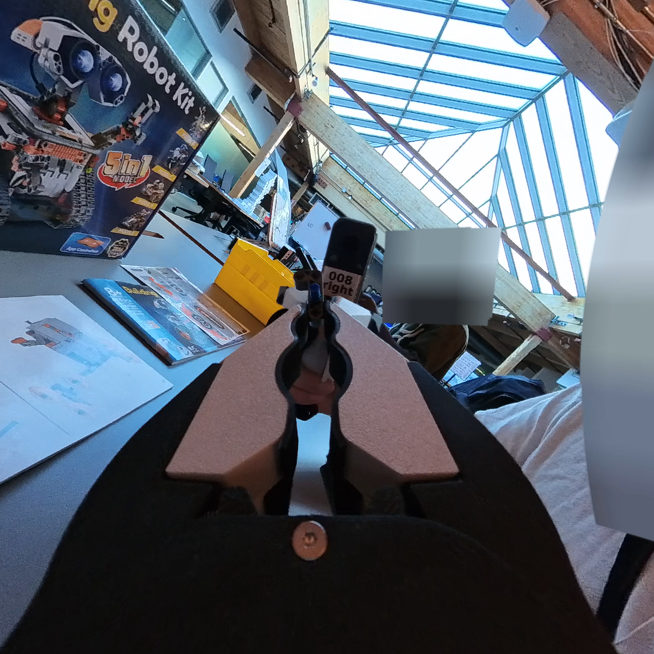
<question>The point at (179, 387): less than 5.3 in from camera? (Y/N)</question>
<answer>N.</answer>
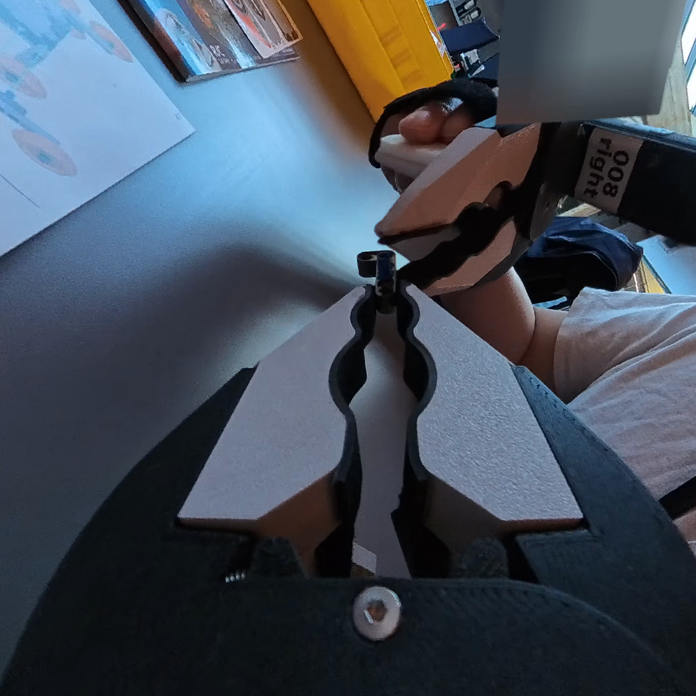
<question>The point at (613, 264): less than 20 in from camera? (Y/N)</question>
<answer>N.</answer>
